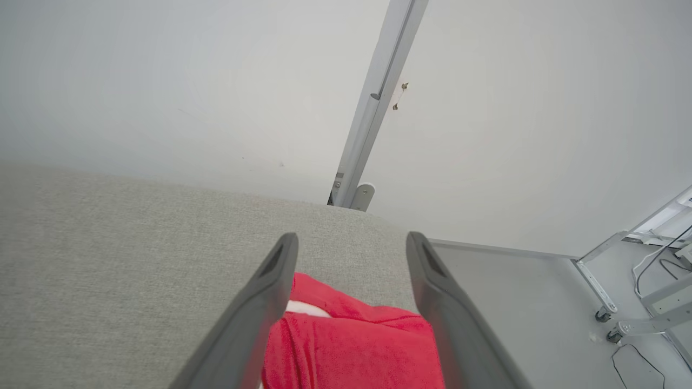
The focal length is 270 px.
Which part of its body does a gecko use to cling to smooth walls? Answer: Its toe pads
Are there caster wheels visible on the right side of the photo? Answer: Yes, there are dark caster wheels on the right side.
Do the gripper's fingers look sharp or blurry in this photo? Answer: Blurry
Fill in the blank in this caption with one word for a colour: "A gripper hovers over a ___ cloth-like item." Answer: Red
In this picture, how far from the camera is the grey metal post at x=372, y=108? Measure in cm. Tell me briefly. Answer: 52.6 cm.
